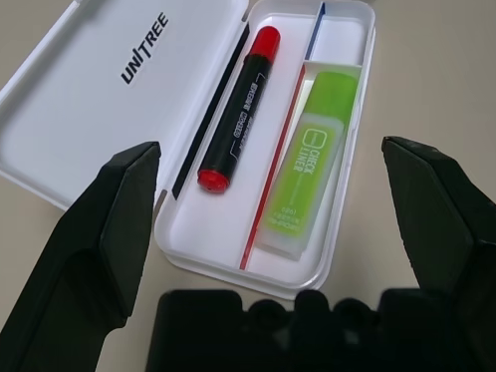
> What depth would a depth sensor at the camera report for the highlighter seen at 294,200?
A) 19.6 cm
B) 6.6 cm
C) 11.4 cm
A) 19.6 cm
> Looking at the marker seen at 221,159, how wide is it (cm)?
1.7 cm
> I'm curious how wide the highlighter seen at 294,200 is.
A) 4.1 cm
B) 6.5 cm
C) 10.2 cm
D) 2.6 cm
D) 2.6 cm
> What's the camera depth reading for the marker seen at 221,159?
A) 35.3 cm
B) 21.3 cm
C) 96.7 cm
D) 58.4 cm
B) 21.3 cm
